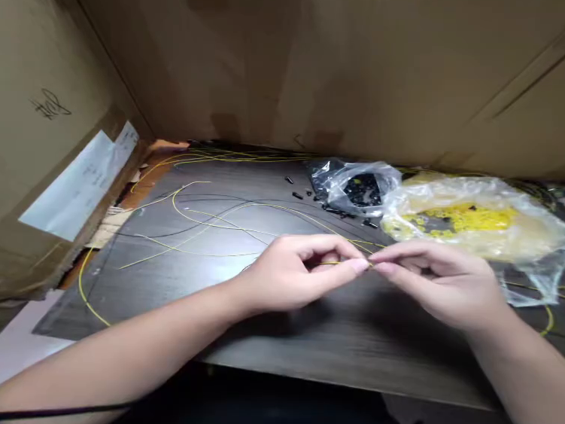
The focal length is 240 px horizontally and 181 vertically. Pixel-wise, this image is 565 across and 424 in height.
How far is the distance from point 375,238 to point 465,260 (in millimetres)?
184

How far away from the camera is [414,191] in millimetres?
406

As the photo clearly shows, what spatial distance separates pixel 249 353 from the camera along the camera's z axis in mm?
265

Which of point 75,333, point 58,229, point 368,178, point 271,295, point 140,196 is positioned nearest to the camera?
point 271,295

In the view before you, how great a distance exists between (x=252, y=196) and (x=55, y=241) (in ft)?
0.951

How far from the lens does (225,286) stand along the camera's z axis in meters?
0.225

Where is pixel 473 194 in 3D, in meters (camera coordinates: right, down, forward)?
(0.310, -0.039, 0.404)

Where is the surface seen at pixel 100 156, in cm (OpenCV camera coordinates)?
(-28.5, -11.6, 35.0)

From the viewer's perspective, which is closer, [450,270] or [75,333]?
[450,270]

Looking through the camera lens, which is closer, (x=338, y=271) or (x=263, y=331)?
(x=338, y=271)

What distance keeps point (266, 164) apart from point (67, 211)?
34.7cm

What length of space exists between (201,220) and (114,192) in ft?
0.605

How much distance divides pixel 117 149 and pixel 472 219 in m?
0.630

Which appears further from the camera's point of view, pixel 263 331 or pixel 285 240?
pixel 263 331

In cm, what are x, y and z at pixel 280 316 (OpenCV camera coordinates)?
(-0.3, 16.6, 29.3)

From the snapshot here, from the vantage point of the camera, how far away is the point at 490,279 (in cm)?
20.5

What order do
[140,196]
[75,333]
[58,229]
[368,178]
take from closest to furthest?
[75,333]
[58,229]
[140,196]
[368,178]

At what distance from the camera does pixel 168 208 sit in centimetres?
38.8

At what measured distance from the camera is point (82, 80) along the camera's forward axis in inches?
11.86

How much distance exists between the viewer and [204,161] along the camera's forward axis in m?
0.492

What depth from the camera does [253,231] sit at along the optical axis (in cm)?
36.9

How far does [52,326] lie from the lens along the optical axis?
0.259m

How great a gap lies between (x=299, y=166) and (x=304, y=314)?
1.155 ft
